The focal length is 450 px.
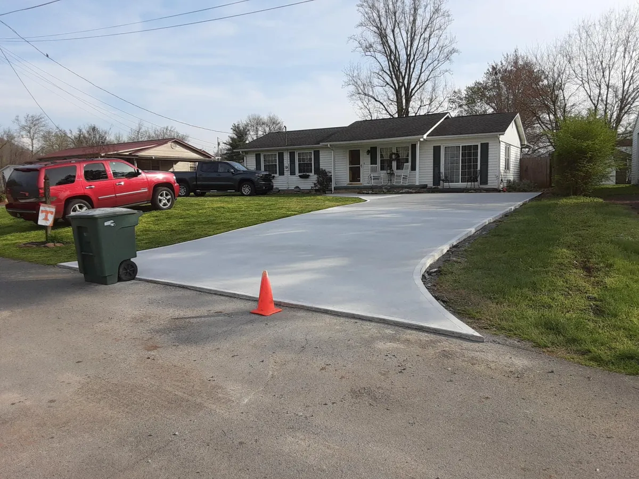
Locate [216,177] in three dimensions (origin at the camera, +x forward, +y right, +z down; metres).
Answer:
(21.52, -4.87, -2.95)

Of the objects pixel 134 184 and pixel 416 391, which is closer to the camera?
pixel 416 391

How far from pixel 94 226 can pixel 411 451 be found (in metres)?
5.60

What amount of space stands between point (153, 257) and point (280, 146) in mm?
18908

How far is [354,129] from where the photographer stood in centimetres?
2600

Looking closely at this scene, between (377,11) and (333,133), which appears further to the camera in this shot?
(377,11)

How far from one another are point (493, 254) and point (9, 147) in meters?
52.4

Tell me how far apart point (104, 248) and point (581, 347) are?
6.12 metres

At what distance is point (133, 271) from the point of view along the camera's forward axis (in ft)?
23.0

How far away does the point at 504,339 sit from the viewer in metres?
4.21

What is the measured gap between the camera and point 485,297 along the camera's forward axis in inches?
208

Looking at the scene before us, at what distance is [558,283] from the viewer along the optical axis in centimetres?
551

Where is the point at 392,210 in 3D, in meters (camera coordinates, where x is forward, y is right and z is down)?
(13.56, 2.18, -0.87)

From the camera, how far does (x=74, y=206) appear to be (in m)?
11.9

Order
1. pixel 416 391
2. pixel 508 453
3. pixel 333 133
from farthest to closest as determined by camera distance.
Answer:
pixel 333 133 → pixel 416 391 → pixel 508 453

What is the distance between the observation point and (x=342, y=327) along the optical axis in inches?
184

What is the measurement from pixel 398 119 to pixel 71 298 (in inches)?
906

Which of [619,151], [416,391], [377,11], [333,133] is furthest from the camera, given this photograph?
[377,11]

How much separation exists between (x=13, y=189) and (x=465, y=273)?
37.1ft

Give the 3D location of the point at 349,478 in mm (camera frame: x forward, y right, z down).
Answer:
(2393, 159, 1265)

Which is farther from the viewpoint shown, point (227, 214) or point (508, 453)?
point (227, 214)

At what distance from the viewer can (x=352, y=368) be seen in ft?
12.2

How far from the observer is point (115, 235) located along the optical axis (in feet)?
22.1
